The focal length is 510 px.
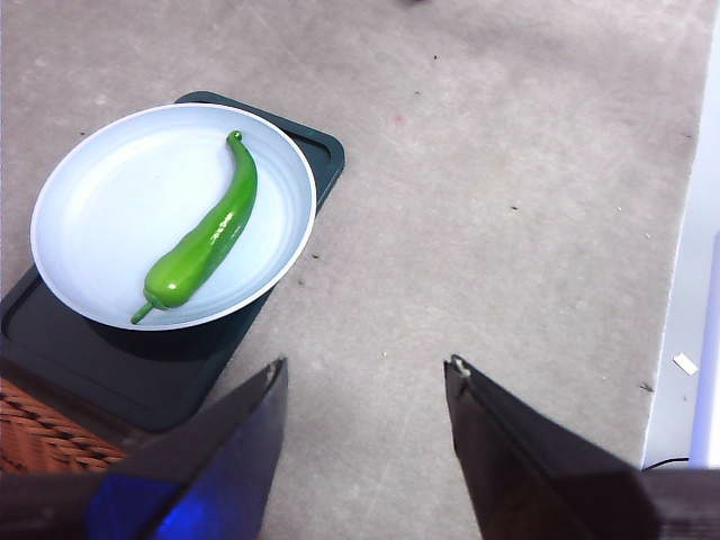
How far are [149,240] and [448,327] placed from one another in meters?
0.230

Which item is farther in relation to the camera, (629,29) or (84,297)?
(629,29)

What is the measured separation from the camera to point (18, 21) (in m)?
0.509

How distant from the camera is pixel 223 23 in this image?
515 millimetres

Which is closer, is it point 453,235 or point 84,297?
point 84,297

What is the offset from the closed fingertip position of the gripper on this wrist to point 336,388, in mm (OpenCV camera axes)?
(-21, 52, 207)

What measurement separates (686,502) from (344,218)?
0.364m

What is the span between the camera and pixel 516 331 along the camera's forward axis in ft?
1.188

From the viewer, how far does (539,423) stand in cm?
8.4

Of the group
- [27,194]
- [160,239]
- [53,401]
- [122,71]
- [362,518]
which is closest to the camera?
[362,518]

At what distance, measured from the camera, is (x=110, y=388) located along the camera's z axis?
33.5cm

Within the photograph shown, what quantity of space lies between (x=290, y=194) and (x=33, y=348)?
205 millimetres

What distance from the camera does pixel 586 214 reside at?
413 millimetres

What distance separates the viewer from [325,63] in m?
0.491

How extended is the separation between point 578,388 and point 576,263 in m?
0.098

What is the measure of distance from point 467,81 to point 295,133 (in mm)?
173

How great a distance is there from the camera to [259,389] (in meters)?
0.099

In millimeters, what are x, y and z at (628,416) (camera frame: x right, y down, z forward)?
(170, 96, 336)

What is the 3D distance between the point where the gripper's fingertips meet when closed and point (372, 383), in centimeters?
21.5

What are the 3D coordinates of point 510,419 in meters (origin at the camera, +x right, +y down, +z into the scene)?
(0.024, 0.025, 0.086)

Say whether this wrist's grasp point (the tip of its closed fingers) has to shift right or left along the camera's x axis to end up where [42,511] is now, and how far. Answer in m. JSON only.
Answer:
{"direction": "left", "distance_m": 0.034}

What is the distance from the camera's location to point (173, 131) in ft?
1.370

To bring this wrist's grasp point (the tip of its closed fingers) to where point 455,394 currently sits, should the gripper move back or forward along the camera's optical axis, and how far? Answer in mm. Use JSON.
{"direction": "back", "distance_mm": 26}

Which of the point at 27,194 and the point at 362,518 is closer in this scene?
the point at 362,518

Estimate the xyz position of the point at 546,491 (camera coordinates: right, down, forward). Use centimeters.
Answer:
(2.1, 2.6, 6.1)

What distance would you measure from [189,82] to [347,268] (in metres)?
0.245

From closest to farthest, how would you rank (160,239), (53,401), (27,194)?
1. (53,401)
2. (160,239)
3. (27,194)
